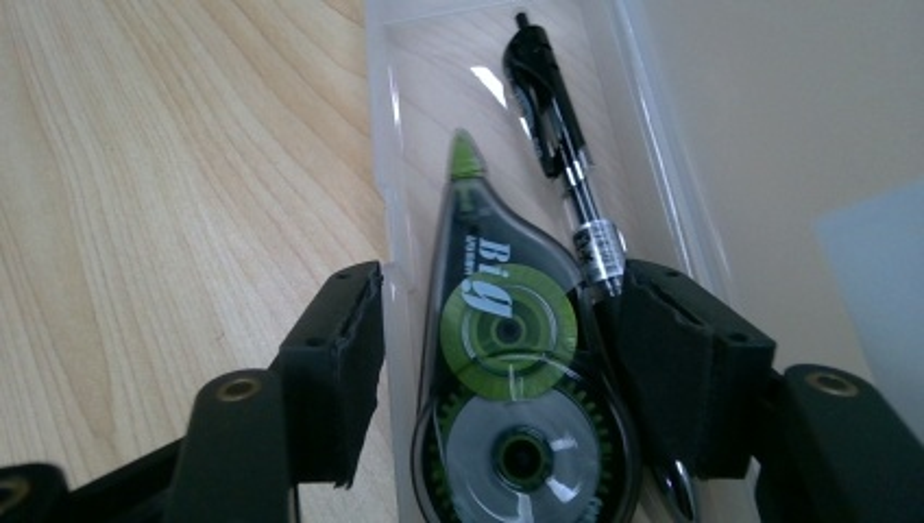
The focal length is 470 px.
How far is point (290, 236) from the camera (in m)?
0.141
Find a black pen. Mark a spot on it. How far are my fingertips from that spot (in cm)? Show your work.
Where the fingertips would meet: pixel (498, 297), depth ≈ 11.2 cm
Black pen: pixel (530, 68), depth ≈ 12.8 cm
Ahead = object depth - fingertip depth = 12.8 - 11.2 = 1.6 cm
Right of the fingertips ≈ 1.0 cm
Down from the fingertips ≈ -6.1 cm
Distance = √(ahead² + right² + down²) = √(1.6² + 1.0² + (-6.1)²) = 6.4 cm
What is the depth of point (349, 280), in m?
0.092
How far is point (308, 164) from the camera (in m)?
0.148
